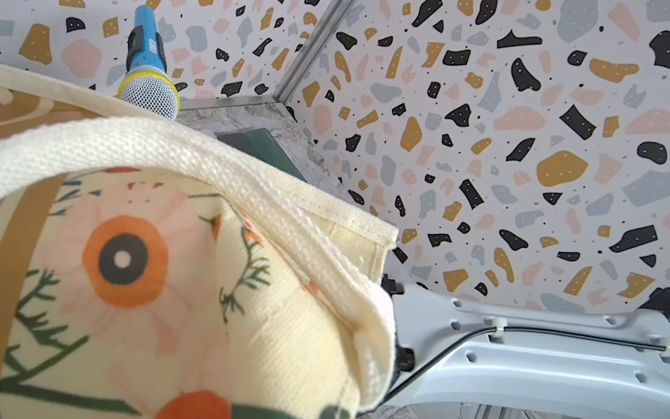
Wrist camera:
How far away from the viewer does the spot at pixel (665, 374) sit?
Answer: 25.3 centimetres
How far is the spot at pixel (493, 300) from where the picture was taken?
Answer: 83.2 centimetres
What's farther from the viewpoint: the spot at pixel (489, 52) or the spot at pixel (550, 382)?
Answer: the spot at pixel (489, 52)
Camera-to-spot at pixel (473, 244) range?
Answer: 82.5 centimetres
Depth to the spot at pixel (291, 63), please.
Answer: 86.4 centimetres
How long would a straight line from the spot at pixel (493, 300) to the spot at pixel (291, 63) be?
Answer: 63.1 centimetres
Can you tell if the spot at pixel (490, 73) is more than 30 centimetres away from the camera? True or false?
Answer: true
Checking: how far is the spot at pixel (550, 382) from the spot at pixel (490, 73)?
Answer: 62.0 centimetres
